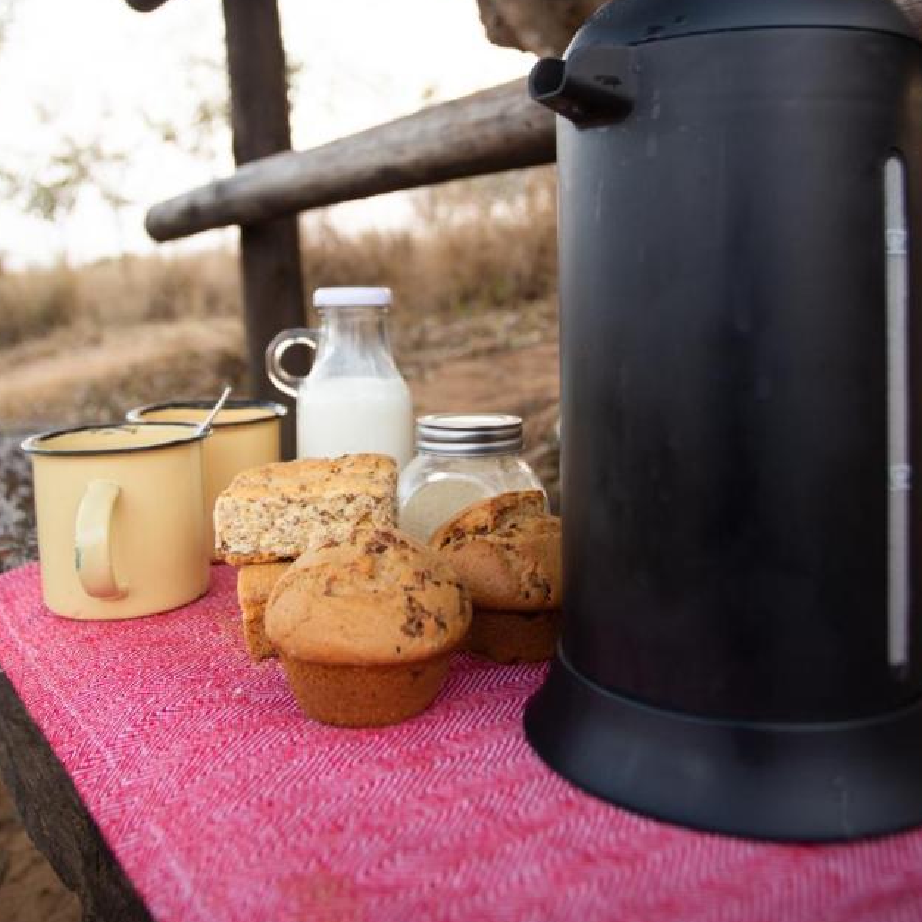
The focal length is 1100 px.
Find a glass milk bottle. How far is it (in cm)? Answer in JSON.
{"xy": [347, 378], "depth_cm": 62.2}
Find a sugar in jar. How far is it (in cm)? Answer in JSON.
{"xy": [461, 469], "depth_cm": 53.6}
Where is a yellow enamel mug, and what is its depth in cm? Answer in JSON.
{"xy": [119, 519], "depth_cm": 54.0}
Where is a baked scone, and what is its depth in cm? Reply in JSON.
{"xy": [366, 628], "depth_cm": 41.3}
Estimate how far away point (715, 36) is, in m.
0.350
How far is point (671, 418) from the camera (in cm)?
36.0
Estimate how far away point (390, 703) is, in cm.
42.4
